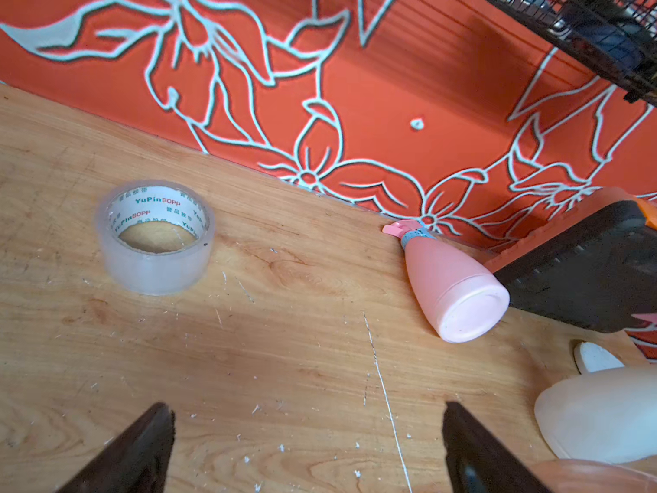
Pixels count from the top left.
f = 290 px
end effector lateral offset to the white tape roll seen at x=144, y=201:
left 16 cm
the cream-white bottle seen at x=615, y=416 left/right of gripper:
right
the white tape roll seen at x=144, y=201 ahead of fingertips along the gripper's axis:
21 cm
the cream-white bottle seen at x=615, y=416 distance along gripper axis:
11 cm
